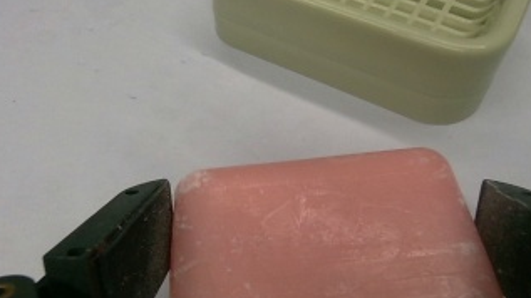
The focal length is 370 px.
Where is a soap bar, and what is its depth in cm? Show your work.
Position in the image: (330, 275)
Endpoints: (172, 280), (483, 248)
Size in pixels = √((483 − 172)² + (280 − 248)²) = 313 px
True size ≈ 6.7 cm
Distance from the camera = focal length × true size ÷ size in pixels = 370 × 6.7 ÷ 313 = 7.9 cm
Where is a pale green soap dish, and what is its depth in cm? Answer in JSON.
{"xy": [404, 44], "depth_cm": 12.0}
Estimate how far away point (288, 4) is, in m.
0.13
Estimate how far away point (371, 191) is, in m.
0.08
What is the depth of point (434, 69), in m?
0.12
